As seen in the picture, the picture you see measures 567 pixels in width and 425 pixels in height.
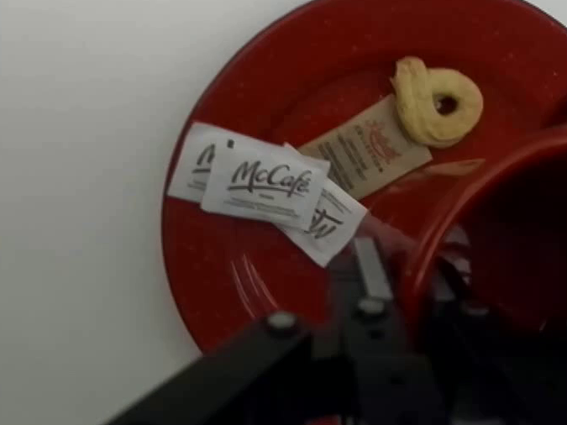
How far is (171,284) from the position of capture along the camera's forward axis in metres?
0.342

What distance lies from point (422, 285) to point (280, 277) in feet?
0.742

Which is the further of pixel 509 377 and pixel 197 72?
pixel 197 72

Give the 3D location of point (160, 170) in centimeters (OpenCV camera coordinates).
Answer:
(-6.9, -2.3, 34.6)

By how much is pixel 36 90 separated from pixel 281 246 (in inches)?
6.33

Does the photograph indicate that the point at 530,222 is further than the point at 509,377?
Yes

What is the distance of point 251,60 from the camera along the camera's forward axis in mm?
313

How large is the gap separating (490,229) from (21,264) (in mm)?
261

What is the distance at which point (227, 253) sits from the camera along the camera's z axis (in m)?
0.352

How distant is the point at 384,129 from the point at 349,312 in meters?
0.225

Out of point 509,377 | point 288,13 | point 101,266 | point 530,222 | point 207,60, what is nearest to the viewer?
point 509,377

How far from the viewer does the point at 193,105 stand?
338mm

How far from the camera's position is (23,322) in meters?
0.364

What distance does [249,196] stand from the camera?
34.0 cm

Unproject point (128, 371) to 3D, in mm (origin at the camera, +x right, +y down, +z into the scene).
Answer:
(-95, 97, 374)

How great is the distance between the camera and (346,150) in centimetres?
34.4

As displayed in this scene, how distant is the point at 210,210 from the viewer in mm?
339

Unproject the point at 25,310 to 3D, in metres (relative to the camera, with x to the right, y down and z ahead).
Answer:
(-0.153, 0.058, 0.362)

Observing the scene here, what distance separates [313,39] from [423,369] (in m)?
0.241

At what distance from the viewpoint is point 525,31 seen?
1.038 feet

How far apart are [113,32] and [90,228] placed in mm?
110

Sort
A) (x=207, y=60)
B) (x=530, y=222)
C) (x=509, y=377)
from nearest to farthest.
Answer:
(x=509, y=377) < (x=530, y=222) < (x=207, y=60)

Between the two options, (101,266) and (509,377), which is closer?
(509,377)
